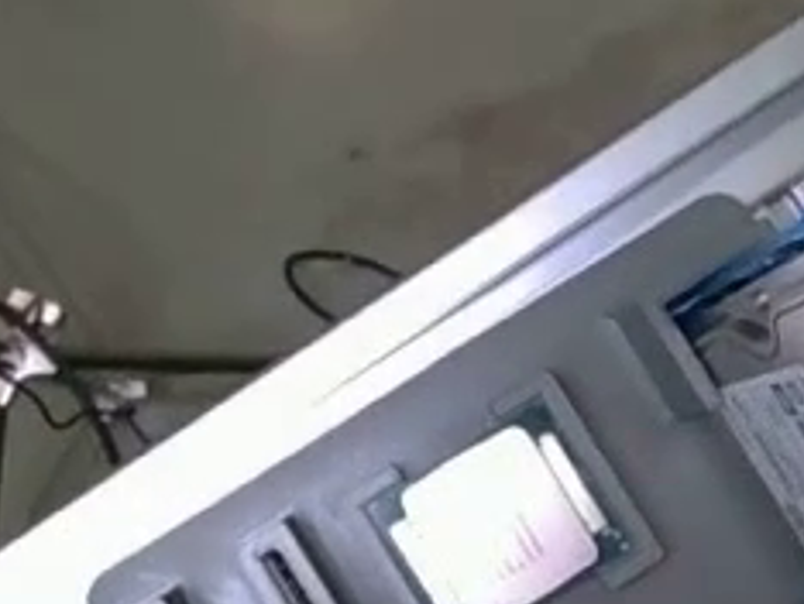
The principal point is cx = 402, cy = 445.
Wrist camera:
Query: Measured from the camera, what are the coordinates of the processor chip along x right, y down, z forward? Please use mm.
Result: [24, 20, 348]
